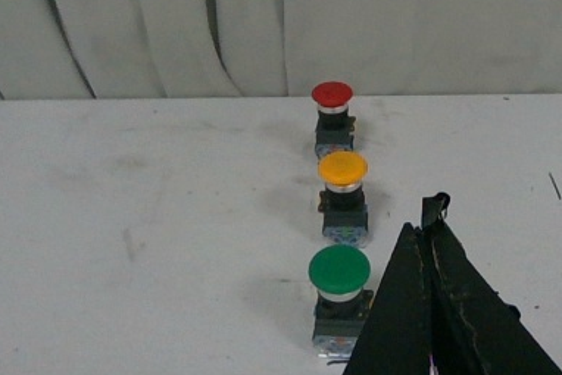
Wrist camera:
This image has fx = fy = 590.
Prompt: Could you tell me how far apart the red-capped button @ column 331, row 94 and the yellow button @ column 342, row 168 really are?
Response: Somewhere around 11.4cm.

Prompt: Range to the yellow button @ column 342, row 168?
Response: Estimated at 44.8cm.

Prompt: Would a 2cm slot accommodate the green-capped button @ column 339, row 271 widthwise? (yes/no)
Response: no

